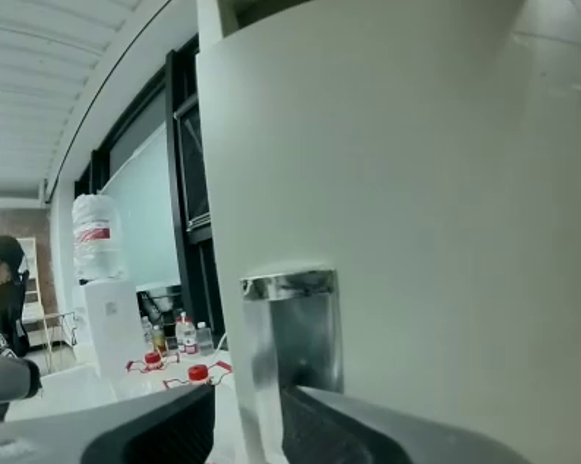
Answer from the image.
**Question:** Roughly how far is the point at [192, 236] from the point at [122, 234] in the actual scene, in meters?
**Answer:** 0.41m

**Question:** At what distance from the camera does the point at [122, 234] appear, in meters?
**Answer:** 1.03m

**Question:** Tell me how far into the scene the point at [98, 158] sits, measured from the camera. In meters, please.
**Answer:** 2.17m

